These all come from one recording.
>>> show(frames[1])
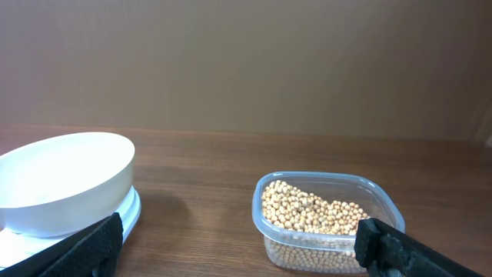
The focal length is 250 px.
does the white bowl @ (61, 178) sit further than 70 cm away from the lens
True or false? False.
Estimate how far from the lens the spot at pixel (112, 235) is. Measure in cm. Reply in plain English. The spot at pixel (112, 235) is at a depth of 8.7 cm.
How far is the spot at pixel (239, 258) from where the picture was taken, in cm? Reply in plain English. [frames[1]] The spot at pixel (239, 258) lies at roughly 30.1 cm from the camera.
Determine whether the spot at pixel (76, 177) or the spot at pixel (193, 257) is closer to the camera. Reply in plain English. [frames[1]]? Of the spot at pixel (76, 177) and the spot at pixel (193, 257), the one in front from the camera's view is the spot at pixel (193, 257).
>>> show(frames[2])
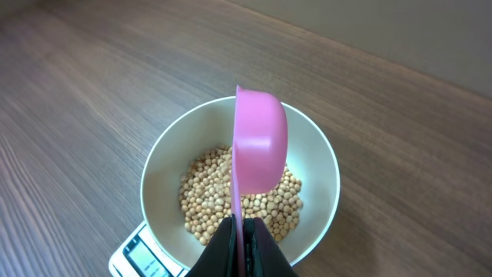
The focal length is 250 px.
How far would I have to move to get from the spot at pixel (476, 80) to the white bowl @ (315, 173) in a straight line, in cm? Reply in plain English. As the crow flies, the spot at pixel (476, 80) to the white bowl @ (315, 173) is 30.1 cm.
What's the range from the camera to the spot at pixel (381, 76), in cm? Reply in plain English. The distance from the camera to the spot at pixel (381, 76) is 39.1 cm.
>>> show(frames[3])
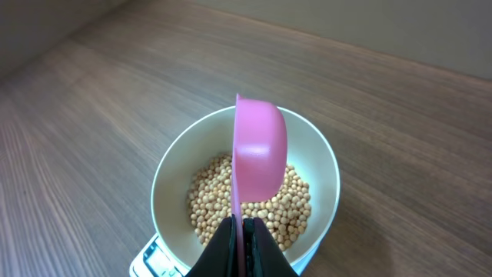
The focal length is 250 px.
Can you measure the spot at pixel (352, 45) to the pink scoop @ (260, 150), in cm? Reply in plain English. The vector from the spot at pixel (352, 45) to the pink scoop @ (260, 150) has a length of 41.9 cm.
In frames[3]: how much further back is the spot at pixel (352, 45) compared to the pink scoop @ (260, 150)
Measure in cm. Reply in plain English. The depth of the spot at pixel (352, 45) exceeds that of the pink scoop @ (260, 150) by 33.4 cm.
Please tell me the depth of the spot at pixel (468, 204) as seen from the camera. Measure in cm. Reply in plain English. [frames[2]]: The z-distance from the camera to the spot at pixel (468, 204) is 27.4 cm.
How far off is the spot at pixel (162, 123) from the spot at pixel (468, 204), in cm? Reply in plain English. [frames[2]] The distance separating the spot at pixel (468, 204) and the spot at pixel (162, 123) is roughly 40.1 cm.
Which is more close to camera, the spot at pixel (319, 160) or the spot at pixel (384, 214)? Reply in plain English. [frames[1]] Looking at the spot at pixel (319, 160) and the spot at pixel (384, 214), what sits nearer the lens is the spot at pixel (384, 214).
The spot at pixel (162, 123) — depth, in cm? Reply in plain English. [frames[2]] By my estimate, the spot at pixel (162, 123) is 38.2 cm from the camera.
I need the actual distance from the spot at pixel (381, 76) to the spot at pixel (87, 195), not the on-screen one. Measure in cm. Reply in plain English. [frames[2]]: Straight-line distance, the spot at pixel (381, 76) to the spot at pixel (87, 195): 46.2 cm.
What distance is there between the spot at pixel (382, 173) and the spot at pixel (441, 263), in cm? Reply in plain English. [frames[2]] The real-world distance between the spot at pixel (382, 173) and the spot at pixel (441, 263) is approximately 10.4 cm.
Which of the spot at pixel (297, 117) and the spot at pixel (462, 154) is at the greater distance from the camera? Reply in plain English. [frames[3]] Of the spot at pixel (297, 117) and the spot at pixel (462, 154), the camera is farther from the spot at pixel (462, 154).
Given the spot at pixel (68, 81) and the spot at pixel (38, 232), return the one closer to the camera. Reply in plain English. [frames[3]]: Of the spot at pixel (38, 232) and the spot at pixel (68, 81), the one nearer the lens is the spot at pixel (38, 232).
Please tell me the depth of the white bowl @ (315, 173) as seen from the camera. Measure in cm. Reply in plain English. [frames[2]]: Along the camera's viewing axis, the white bowl @ (315, 173) is 23.8 cm out.
